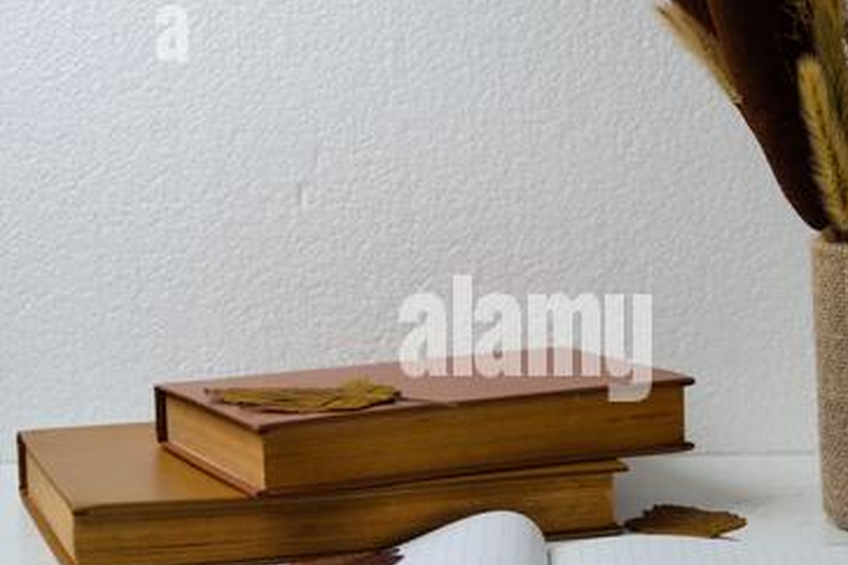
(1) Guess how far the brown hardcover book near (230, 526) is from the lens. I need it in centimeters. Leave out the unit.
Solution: 114.4
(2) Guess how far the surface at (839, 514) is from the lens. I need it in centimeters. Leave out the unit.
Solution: 120.6
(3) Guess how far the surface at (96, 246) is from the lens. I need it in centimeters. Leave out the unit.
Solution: 136.1
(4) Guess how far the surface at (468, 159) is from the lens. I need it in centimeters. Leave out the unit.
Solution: 135.3
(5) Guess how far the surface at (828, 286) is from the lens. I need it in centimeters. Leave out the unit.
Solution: 119.0
